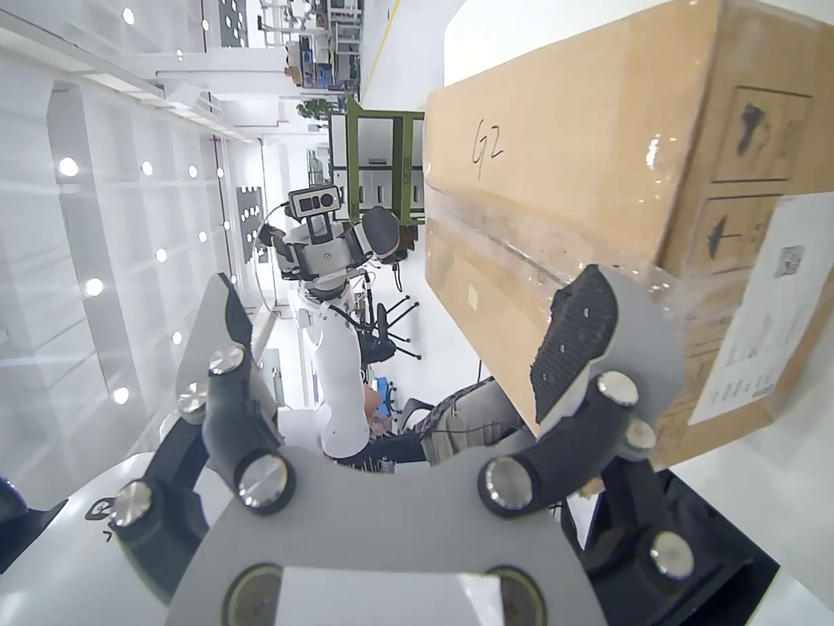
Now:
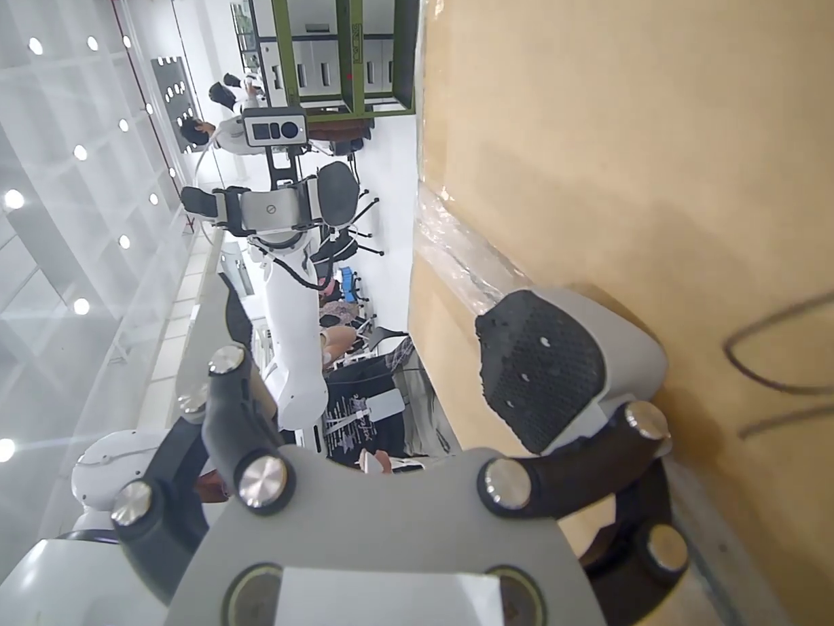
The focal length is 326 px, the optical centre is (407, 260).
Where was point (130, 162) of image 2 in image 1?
[201, 266]
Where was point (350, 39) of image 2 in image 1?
[401, 167]
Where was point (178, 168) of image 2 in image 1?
[239, 276]
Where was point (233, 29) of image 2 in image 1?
[305, 168]
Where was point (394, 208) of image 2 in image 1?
[433, 312]
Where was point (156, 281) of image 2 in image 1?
hidden
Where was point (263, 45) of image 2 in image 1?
[335, 172]
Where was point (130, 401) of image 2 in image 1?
hidden
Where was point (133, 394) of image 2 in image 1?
hidden
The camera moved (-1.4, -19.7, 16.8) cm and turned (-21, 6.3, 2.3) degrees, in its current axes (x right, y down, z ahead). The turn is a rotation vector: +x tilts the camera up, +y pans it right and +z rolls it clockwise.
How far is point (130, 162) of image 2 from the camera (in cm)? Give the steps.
Same point in image 1: (201, 266)
Lens distortion: too large to triangulate
Depth by eye ~ 526.4 cm
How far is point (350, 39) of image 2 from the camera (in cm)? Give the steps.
Same point in image 1: (401, 167)
Lens distortion: too large to triangulate
Depth by eye ~ 142.5 cm
